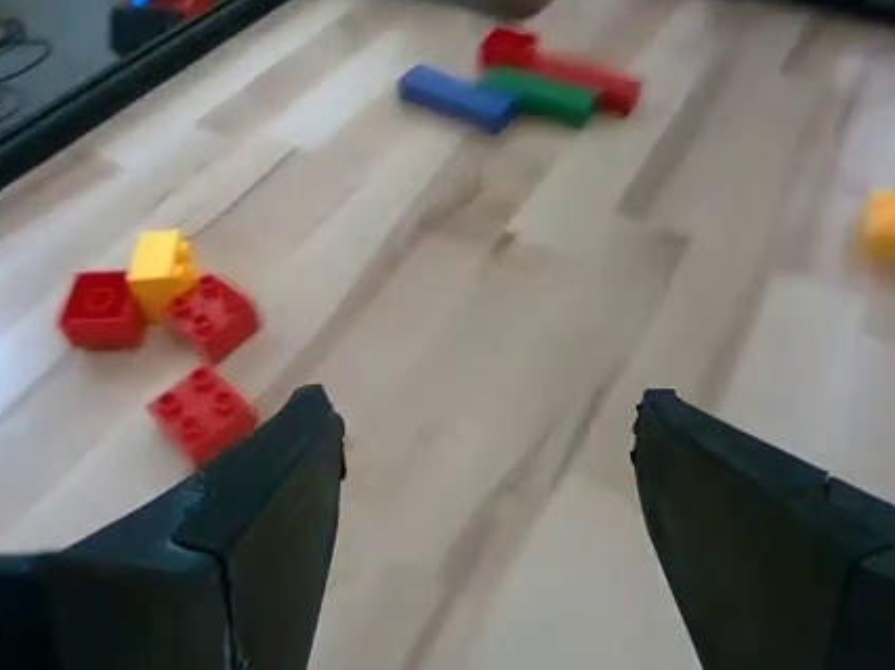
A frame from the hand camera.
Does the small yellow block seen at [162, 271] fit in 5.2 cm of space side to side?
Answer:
yes
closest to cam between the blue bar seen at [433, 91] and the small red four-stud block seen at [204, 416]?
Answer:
small red four-stud block
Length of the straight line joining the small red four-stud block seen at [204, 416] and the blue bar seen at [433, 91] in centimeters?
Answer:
25.4
